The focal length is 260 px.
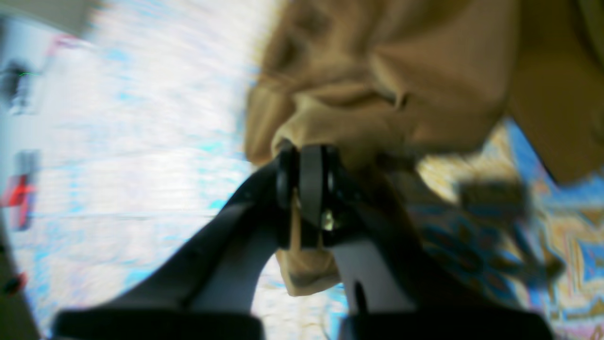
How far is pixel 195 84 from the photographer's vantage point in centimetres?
37.3

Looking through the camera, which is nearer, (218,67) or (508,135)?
(508,135)

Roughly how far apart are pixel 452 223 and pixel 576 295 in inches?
3.90

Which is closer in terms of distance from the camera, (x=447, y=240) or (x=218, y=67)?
(x=447, y=240)

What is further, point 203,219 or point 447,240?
point 203,219

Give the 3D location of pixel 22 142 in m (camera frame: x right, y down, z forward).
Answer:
(-0.732, -0.077, 0.646)

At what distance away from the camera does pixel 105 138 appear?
47.1cm

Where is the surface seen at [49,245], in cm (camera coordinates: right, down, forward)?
(-55.0, 15.5, 53.9)

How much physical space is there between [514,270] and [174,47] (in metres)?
0.499

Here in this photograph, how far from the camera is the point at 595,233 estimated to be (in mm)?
186

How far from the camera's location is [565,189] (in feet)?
0.635

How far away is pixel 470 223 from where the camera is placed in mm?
209

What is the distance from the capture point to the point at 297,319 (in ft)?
0.919

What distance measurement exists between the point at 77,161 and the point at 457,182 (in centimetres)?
66.1

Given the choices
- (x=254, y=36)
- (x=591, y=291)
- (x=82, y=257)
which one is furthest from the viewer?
(x=82, y=257)

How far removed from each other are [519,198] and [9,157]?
1.087 meters

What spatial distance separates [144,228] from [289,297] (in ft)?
0.880

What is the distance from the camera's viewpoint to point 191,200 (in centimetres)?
36.2

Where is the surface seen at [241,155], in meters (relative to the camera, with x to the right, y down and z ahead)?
(-0.084, -0.023, 0.328)

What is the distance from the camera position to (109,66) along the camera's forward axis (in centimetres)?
47.9

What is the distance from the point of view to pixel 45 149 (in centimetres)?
58.3

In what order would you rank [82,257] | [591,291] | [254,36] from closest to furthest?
[591,291] → [254,36] → [82,257]

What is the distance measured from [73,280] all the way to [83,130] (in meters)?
0.292
